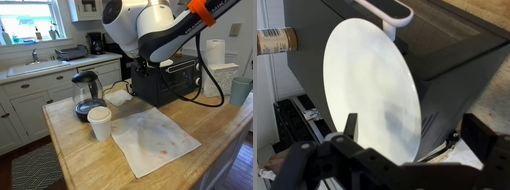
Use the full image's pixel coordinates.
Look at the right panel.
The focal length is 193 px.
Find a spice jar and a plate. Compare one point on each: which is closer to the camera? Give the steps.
Spice jar: at (269, 40), depth ≈ 32.9 cm
Plate: at (369, 73), depth ≈ 18.6 cm
Comparison: 18.6 < 32.9
Closer to the camera: plate
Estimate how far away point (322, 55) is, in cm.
28.6
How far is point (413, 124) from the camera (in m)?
0.152
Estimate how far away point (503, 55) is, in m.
0.249
